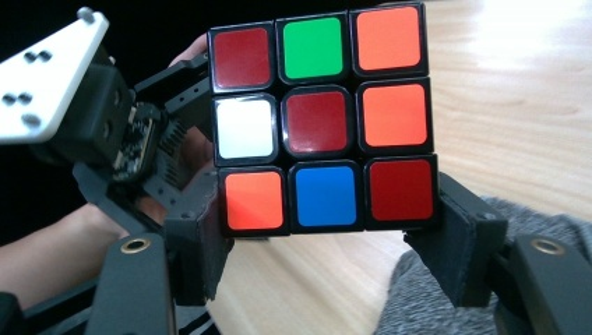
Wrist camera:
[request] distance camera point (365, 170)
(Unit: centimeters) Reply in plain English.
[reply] From the viewpoint of this photo, point (365, 170) is 8.0 centimeters away.
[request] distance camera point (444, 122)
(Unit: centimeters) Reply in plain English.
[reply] From the viewpoint of this photo, point (444, 122) is 32.4 centimeters away.
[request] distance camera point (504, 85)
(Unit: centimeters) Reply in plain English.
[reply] From the viewpoint of this photo, point (504, 85) is 32.7 centimeters away.
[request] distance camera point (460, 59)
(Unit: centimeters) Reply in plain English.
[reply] From the viewpoint of this photo, point (460, 59) is 39.2 centimeters away.
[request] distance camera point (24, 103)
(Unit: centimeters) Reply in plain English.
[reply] From the viewpoint of this photo, point (24, 103) is 11.3 centimeters away.
